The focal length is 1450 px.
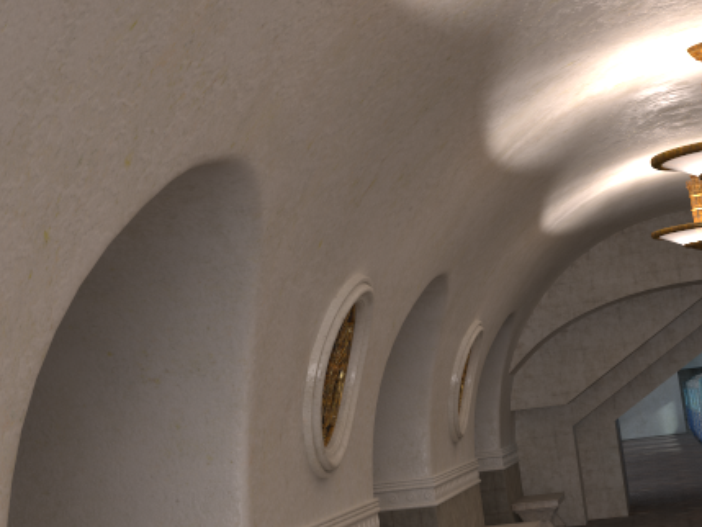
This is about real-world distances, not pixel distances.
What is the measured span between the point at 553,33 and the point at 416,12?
199 cm

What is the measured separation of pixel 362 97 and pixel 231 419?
1700mm

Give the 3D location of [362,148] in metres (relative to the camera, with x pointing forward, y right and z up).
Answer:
(7.33, 0.06, 0.59)

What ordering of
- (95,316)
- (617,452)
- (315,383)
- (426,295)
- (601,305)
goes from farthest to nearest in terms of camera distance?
1. (617,452)
2. (601,305)
3. (426,295)
4. (315,383)
5. (95,316)

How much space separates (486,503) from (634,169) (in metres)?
5.96

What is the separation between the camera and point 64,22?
3.94 m

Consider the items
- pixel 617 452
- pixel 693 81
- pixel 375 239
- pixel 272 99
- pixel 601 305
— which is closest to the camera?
pixel 272 99

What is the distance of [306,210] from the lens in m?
7.06

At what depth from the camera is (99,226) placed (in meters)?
4.78

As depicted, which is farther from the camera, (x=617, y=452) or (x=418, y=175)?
(x=617, y=452)

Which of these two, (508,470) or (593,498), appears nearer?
(508,470)

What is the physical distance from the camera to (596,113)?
36.1 ft

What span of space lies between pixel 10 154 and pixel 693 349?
1841cm

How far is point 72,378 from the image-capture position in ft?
23.6

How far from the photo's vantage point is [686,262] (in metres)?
19.1

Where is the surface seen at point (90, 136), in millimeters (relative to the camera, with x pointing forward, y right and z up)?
(4442, -801, 391)

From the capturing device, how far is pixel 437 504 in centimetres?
1294

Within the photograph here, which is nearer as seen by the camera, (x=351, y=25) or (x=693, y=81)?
(x=351, y=25)

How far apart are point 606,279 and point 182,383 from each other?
12.9m

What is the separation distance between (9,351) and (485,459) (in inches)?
586

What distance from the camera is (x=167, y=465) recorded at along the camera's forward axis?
720 centimetres

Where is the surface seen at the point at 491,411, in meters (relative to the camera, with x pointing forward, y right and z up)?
(18.85, 1.81, -1.90)

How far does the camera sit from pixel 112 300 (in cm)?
691
